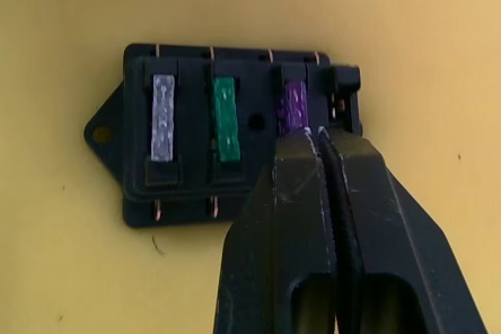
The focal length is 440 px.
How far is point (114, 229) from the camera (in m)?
0.117
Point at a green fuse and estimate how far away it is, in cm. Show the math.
Position in the image: (225, 91)
Edges: (222, 76), (229, 161)
Apparent span = √((229 − 222)² + (161 − 76)²) = 85 px
Actual span ≈ 2.4 cm
Depth = focal length × actual span / apparent span = 440 × 2.4 / 85 = 12.4 cm
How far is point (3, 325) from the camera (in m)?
0.103
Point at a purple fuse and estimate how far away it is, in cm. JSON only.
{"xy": [292, 111], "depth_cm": 12.8}
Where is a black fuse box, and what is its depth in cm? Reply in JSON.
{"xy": [192, 187], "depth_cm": 11.7}
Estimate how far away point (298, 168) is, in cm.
7.2
